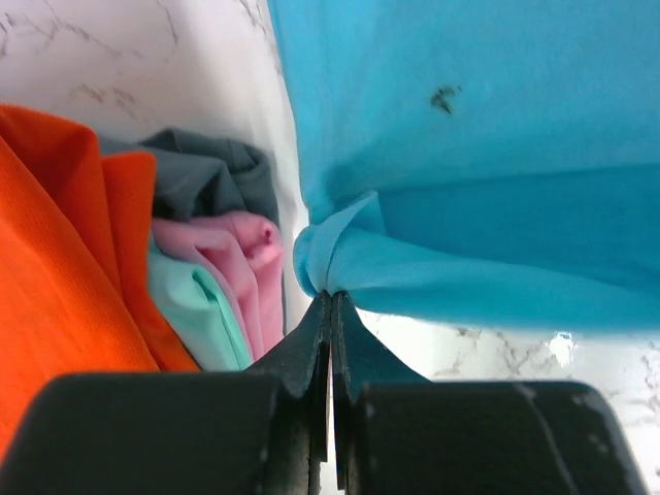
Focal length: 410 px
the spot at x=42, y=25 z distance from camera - 0.194 metres
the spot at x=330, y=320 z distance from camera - 0.110 metres
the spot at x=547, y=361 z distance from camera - 0.236 metres
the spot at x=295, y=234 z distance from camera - 0.227 metres
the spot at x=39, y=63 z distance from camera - 0.206 metres
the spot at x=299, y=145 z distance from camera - 0.178 metres
